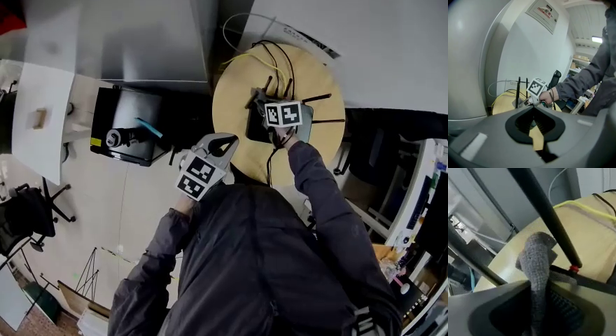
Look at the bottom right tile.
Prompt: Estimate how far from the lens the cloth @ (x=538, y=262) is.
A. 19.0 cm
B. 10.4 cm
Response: B

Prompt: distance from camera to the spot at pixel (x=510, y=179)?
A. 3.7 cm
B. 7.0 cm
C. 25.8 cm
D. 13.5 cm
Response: C

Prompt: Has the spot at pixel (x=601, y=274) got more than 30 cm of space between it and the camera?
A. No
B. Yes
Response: A

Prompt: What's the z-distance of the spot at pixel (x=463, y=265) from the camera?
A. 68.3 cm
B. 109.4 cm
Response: A

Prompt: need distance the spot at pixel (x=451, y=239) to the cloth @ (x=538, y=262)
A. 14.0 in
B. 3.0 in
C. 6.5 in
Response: B

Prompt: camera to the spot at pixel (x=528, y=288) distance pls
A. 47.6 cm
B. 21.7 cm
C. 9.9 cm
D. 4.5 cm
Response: C

